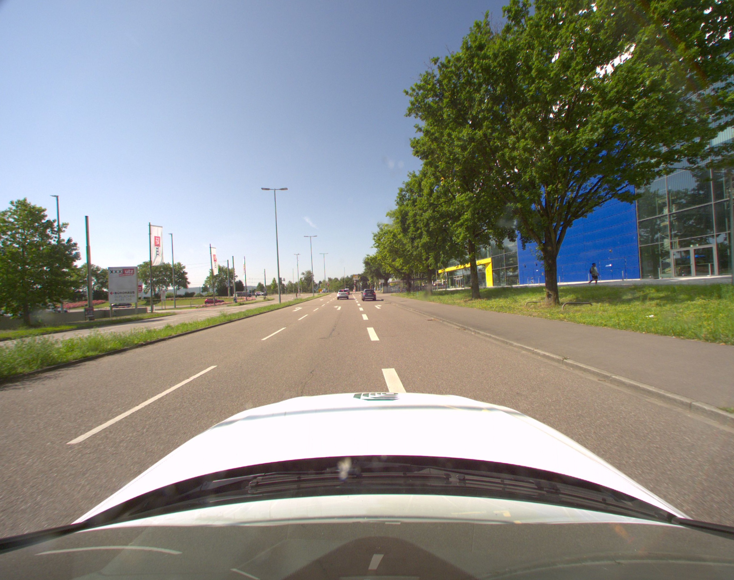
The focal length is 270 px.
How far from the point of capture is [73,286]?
924 inches

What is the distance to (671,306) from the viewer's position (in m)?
8.86

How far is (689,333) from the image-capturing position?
598cm

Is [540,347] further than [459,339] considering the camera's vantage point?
No

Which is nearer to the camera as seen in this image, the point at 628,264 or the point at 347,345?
the point at 347,345

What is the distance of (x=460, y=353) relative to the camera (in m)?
6.32

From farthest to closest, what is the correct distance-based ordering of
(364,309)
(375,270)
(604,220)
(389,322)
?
1. (375,270)
2. (604,220)
3. (364,309)
4. (389,322)

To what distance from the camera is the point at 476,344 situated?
7.24 m

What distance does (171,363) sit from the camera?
240 inches

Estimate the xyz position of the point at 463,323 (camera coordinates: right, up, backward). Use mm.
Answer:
(3487, -1333, -10526)

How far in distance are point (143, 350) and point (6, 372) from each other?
241 centimetres

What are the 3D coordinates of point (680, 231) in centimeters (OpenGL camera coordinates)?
(3916, 714, -3488)

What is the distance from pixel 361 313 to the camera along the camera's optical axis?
17.7 m

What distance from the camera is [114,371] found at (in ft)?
18.1

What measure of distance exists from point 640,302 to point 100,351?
17956 mm

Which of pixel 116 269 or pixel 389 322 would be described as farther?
pixel 116 269

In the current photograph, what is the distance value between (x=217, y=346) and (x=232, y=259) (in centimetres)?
5640

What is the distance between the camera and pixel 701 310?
779 cm

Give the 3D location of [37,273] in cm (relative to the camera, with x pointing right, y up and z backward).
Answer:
(-2653, 116, -2178)

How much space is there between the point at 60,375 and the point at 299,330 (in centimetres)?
623

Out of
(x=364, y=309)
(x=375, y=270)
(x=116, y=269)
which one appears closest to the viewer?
(x=364, y=309)

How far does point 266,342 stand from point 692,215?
162 ft

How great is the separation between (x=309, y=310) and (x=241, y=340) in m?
12.3
